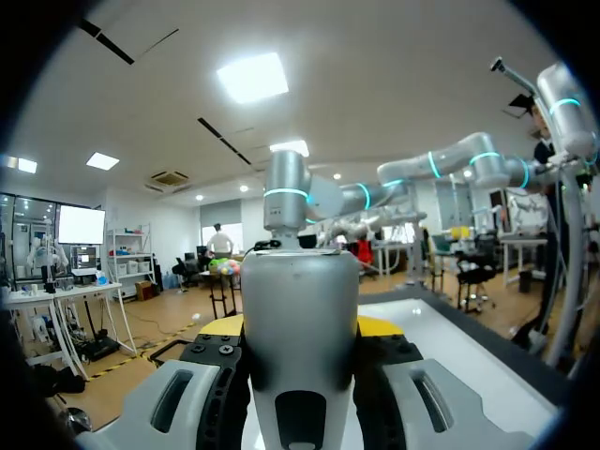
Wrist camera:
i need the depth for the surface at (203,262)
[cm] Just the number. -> 451
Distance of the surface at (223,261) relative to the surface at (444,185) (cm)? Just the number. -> 557
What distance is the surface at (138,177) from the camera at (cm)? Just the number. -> 289
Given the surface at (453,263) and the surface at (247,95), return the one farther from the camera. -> surface at (453,263)
